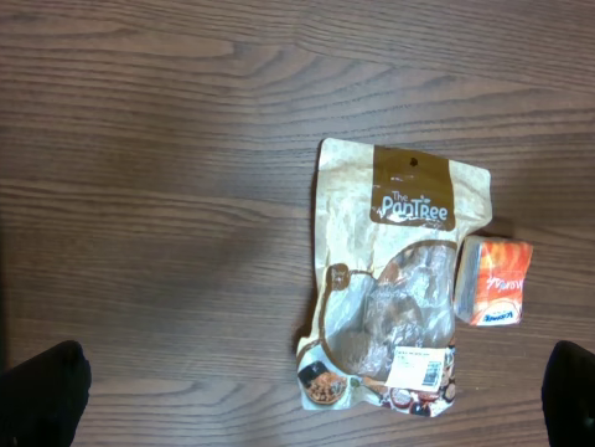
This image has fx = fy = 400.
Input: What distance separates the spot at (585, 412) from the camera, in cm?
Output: The spot at (585, 412) sits about 8 centimeters away.
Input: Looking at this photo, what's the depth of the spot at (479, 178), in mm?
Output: Looks like 348 millimeters.
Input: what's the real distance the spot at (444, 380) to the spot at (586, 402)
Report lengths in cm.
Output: About 29 centimeters, straight-line.
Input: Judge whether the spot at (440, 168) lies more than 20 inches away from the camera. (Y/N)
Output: N
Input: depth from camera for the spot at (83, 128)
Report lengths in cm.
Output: It's 31 centimeters away.
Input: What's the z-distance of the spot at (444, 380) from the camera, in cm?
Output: The camera is 35 centimeters from the spot at (444, 380).
